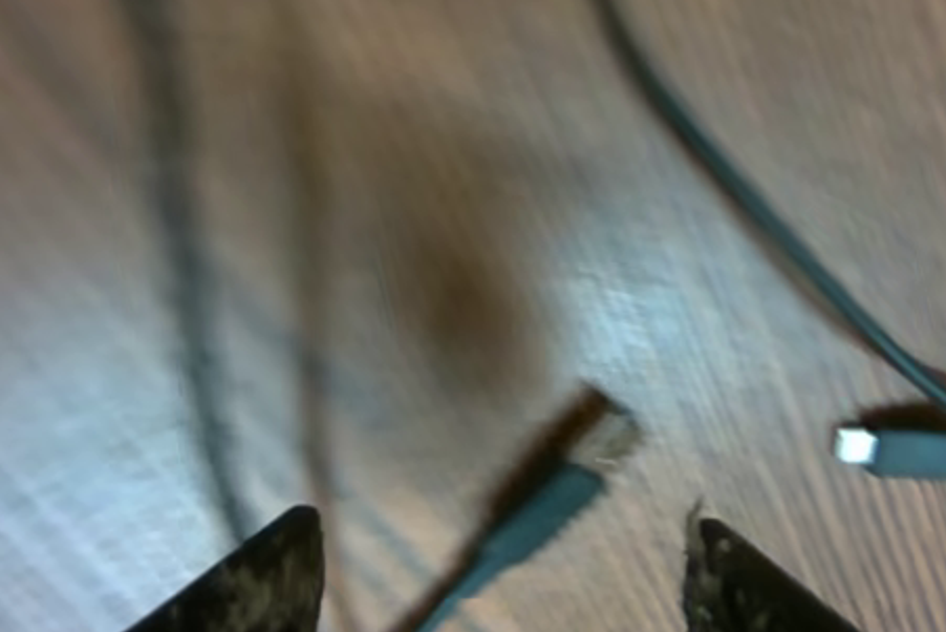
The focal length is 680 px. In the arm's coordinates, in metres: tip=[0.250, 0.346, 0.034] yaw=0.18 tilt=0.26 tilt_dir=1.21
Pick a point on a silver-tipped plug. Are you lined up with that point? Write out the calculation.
Silver-tipped plug: pixel (932, 450)
Going straight down, the gripper lands at: (480, 423)
Offset right in the image ~ 0.098 m
Offset up in the image ~ -0.010 m
Image right, in the arm's axes = (cos(yaw), sin(yaw)) = (cos(0.18), sin(0.18)) = (0.984, 0.179)
Image up, in the arm's axes = (-sin(yaw), cos(yaw)) = (-0.179, 0.984)
Move = offset right * image right + offset up * image up = 0.098 * (0.984, 0.179) + (-0.010) * (-0.179, 0.984) = (0.098, 0.008) m
New position = tip + move = (0.250, 0.346) + (0.098, 0.008) = (0.348, 0.354) m
Length of the move = sqrt(0.098**2 + 0.008**2) = 0.098 m
Lined up (within 0.02 m)? 0.098 >= 0.02, so no
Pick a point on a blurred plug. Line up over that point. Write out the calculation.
Blurred plug: pixel (544, 504)
Going straight down, the gripper lands at: (480, 423)
Offset right in the image ~ 0.012 m
Offset up in the image ~ -0.016 m
Image right, in the arm's axes = (cos(yaw), sin(yaw)) = (cos(0.18), sin(0.18)) = (0.984, 0.179)
Image up, in the arm's axes = (-sin(yaw), cos(yaw)) = (-0.179, 0.984)
Move = offset right * image right + offset up * image up = 0.012 * (0.984, 0.179) + (-0.016) * (-0.179, 0.984) = (0.015, -0.014) m
New position = tip + move = (0.250, 0.346) + (0.015, -0.014) = (0.265, 0.332) m
Length of the move = sqrt(0.015**2 + (-0.014)**2) = 0.021 m
Lined up before moving (within 0.02 m)? 0.021 >= 0.02, so no
